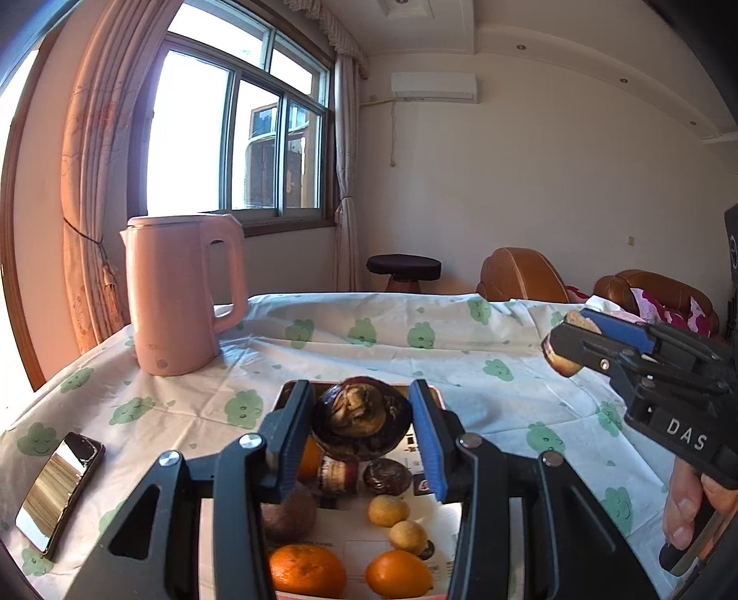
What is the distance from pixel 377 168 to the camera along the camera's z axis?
2364 millimetres

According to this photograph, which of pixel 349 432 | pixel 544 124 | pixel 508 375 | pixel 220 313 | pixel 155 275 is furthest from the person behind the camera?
pixel 544 124

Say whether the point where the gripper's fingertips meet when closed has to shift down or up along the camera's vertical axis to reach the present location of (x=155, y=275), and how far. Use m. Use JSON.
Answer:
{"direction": "up", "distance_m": 0.086}

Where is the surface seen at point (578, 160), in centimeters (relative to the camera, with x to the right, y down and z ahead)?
(198.4, -142.1, 170.3)

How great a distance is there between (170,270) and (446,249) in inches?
95.02

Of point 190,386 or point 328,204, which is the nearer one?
point 190,386

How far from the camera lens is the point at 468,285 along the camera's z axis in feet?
8.051

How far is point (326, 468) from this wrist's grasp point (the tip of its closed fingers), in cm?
9.4

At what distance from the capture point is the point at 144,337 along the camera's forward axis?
0.300 m

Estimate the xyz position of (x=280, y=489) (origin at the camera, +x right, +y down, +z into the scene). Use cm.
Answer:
(-2.2, 4.7, 6.4)

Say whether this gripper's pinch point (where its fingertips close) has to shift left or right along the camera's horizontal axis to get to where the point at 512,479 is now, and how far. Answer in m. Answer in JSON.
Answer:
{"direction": "right", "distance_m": 0.044}

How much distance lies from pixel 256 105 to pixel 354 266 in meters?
1.550

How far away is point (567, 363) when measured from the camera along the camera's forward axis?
4.97 inches

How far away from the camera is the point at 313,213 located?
2.143m

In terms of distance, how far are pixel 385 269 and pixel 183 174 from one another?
1524 millimetres

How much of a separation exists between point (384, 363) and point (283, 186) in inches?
66.69

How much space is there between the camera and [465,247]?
7.745ft

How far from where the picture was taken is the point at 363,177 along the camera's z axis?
2.428m

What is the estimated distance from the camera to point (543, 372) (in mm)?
356

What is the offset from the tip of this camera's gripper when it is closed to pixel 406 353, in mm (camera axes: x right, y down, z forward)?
(66, 20, 276)

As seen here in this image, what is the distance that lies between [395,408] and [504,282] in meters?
1.632

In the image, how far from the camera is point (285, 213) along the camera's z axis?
5.903 ft

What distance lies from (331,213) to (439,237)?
97.4cm

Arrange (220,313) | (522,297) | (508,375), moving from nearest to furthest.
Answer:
(508,375) → (220,313) → (522,297)

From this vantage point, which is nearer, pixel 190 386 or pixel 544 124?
pixel 190 386

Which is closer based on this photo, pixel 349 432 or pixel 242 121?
pixel 349 432

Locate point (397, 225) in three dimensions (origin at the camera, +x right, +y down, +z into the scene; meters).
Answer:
(0.333, -0.829, 2.485)
